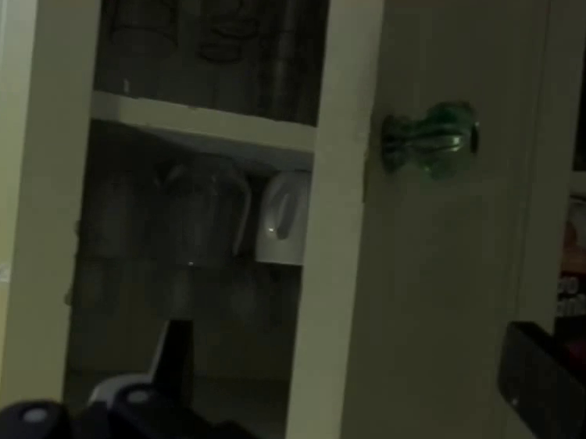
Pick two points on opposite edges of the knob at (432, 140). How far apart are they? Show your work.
Real size ≈ 3.3 cm
Edges: (381, 140), (478, 140)
Apparent size = 478 - 381 = 97 px
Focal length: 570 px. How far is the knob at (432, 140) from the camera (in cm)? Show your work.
Distance from the camera = focal length × real size / apparent size = 570 × 3.3 / 97 = 19.4 cm
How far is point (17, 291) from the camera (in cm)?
44.2
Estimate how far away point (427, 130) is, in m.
0.206
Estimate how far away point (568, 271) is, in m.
0.602
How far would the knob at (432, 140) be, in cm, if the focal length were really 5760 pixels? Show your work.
Distance from the camera = focal length × real size / apparent size = 5760 × 3.3 / 97 = 196.0 cm
